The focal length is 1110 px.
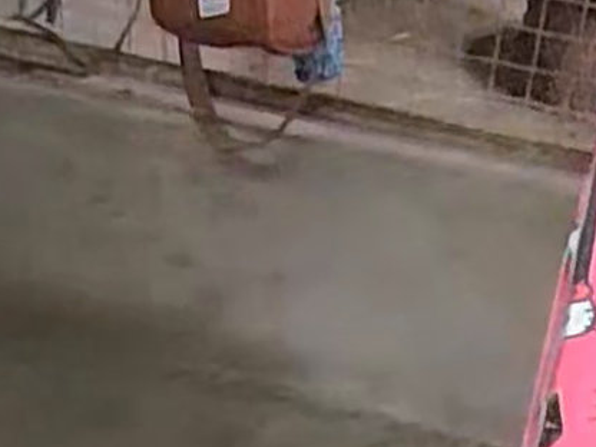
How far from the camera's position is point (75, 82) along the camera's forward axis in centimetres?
177.4

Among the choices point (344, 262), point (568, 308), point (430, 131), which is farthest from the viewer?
point (344, 262)

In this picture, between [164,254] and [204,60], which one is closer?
[204,60]

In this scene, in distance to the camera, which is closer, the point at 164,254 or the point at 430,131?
the point at 430,131

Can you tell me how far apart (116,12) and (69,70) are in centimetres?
12.2

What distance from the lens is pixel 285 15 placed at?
4.561 ft

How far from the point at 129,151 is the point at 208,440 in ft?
1.642

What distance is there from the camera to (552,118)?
1584 mm

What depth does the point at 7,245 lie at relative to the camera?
1941mm

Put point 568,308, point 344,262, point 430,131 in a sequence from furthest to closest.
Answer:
1. point 344,262
2. point 430,131
3. point 568,308

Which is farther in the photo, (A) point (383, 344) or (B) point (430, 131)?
(A) point (383, 344)

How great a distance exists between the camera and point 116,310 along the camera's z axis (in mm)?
1929

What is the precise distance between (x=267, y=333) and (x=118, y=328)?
255 mm

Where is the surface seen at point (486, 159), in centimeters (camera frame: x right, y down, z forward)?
(27.4, -9.2, 160.7)

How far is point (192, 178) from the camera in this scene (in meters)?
1.788

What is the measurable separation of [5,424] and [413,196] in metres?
0.801

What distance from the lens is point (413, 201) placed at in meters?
1.682

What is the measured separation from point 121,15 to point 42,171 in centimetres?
28.0

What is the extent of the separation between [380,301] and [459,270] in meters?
0.142

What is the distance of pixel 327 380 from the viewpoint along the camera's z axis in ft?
6.061

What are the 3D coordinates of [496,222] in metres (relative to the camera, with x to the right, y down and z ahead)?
(0.298, 0.000, 1.659)

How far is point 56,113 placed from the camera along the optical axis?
1.810 metres

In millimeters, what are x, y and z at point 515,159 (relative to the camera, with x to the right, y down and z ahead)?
(313, -91, 1587)
